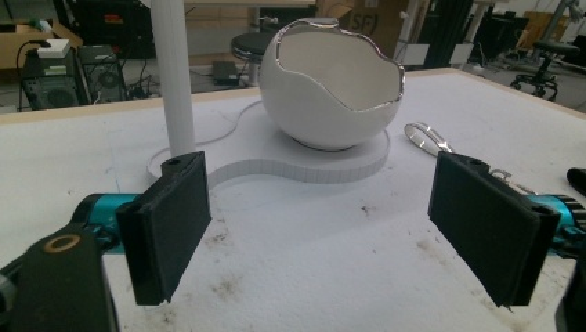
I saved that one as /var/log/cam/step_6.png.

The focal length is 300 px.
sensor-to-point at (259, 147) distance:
0.29 m
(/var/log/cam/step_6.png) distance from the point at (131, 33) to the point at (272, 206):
2.64 m
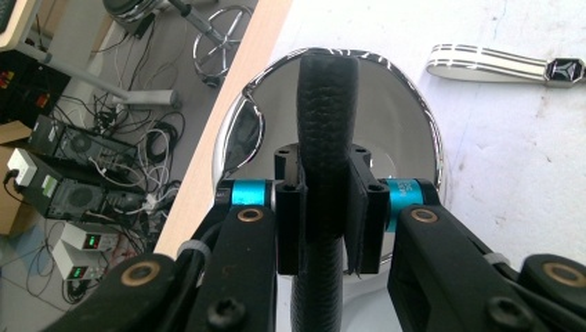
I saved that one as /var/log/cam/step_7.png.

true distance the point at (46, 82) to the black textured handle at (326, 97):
2.67 m
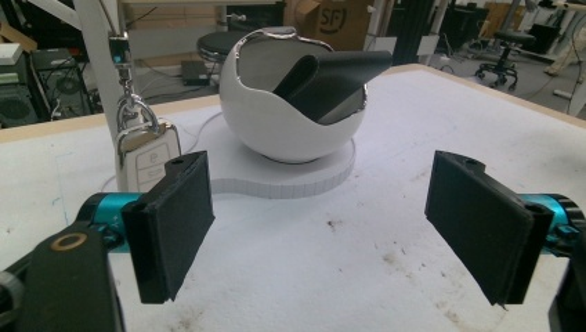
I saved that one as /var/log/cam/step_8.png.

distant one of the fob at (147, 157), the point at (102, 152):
The point at (102, 152)
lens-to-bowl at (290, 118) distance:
0.23 m
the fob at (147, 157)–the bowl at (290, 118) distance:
0.10 m
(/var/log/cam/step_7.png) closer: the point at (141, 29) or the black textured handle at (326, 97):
The black textured handle at (326, 97)
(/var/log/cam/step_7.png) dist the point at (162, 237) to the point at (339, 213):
0.33 m
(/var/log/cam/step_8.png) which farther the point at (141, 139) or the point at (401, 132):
The point at (401, 132)
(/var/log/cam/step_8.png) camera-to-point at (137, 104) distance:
0.19 m
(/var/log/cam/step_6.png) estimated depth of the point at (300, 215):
0.24 m
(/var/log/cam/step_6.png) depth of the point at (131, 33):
2.32 m
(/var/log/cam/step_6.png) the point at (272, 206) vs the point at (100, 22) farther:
The point at (100, 22)
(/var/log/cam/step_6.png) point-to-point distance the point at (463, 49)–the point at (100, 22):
2.86 m
